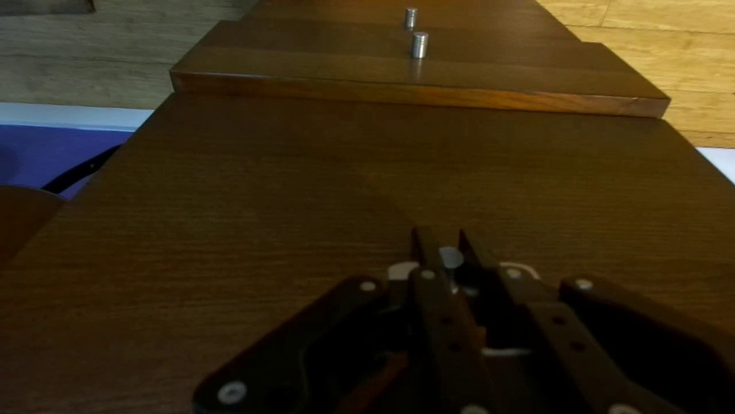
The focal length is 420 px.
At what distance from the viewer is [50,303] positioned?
0.502 ft

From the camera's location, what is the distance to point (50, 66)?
1091 mm

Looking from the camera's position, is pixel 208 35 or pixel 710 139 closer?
pixel 208 35

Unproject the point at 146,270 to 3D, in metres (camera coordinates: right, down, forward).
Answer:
(-0.088, 0.025, 0.167)

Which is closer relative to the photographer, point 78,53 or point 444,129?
point 444,129

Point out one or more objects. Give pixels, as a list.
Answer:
- drawer knob (452,258)

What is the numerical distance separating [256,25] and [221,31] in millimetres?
37

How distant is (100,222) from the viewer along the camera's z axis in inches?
7.42

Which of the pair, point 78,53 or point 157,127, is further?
point 78,53

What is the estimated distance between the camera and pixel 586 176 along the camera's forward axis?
0.783 feet

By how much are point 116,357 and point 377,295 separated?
0.298 feet

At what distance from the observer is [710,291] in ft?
0.571

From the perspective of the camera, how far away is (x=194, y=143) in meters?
0.245

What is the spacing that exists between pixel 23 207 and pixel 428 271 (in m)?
0.622

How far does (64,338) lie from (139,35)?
1.113 meters

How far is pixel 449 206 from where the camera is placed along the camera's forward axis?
21.0 centimetres

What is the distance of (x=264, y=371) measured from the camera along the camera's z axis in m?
0.089

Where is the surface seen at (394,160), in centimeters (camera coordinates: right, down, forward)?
(1.5, -2.8, 24.1)
